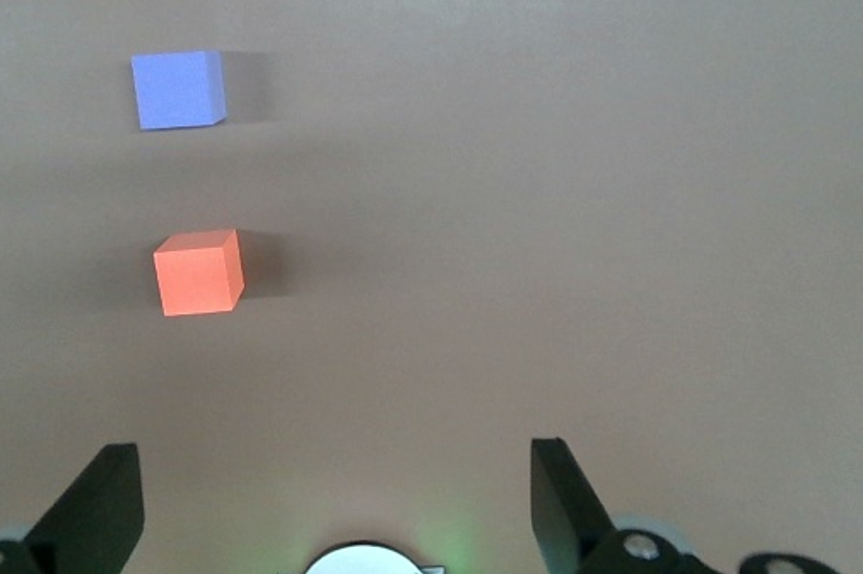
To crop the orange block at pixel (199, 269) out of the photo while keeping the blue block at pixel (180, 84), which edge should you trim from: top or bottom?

bottom

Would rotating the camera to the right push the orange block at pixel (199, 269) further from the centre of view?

yes

